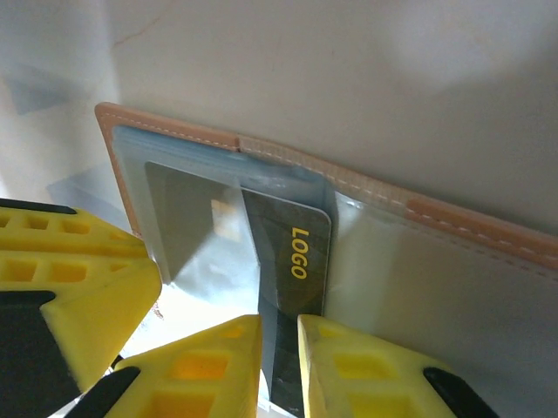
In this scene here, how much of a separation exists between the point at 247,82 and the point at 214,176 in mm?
25

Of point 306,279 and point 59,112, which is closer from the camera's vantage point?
point 306,279

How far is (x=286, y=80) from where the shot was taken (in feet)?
0.23

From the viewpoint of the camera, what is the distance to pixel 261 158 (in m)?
0.08

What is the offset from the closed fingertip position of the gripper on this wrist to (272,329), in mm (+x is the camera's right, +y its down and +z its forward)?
(-3, 3, 10)

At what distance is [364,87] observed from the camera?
0.06 meters

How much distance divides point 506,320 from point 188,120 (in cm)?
8.7

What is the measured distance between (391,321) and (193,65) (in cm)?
7.8

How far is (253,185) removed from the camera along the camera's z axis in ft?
0.27

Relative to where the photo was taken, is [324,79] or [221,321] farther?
[221,321]

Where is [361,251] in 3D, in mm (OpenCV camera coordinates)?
(18, 9, 75)

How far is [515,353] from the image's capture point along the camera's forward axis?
0.219ft

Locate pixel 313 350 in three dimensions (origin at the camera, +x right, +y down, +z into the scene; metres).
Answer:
(0.008, 0.030, 0.071)

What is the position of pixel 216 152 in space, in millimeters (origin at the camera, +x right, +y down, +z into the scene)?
(-15, -14, 87)

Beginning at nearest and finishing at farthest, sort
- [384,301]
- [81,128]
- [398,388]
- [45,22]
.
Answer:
[398,388] < [384,301] < [45,22] < [81,128]

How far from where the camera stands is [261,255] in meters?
0.09

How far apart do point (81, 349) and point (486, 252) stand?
0.343 feet

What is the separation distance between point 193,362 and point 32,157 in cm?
17.5

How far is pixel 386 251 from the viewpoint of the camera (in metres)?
0.07

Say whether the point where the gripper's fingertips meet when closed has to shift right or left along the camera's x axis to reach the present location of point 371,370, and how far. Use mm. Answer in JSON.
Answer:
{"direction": "right", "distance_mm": 19}

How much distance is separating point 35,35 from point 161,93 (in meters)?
0.07

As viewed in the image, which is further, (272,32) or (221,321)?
(221,321)

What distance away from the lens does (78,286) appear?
98 mm

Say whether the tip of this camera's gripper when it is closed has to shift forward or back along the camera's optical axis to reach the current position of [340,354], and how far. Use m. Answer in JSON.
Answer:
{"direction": "back", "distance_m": 0.024}

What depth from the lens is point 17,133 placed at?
0.603 ft

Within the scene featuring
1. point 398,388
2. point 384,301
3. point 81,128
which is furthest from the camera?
point 81,128

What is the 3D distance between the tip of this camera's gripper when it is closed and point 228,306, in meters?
0.03
